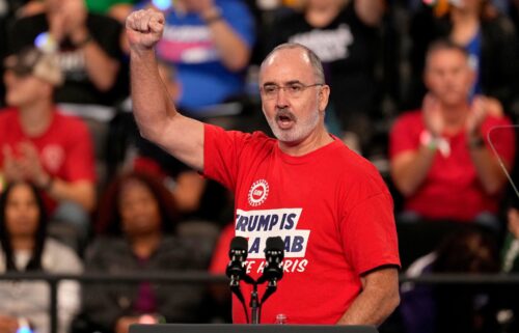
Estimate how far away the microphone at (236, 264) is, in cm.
887.5
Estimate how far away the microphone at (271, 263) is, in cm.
887.5
